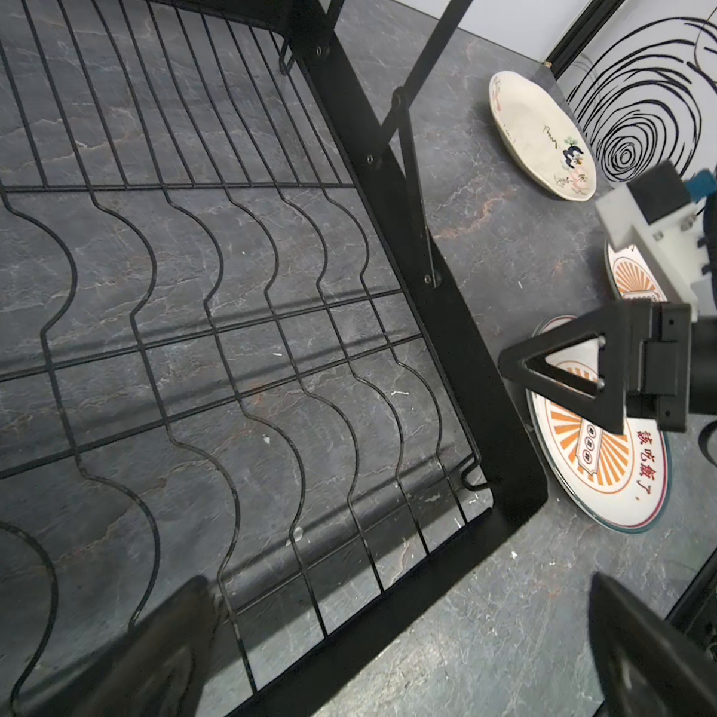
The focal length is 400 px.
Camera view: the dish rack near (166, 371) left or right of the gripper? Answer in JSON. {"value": "left"}
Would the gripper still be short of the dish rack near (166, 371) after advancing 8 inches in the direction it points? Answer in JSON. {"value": false}
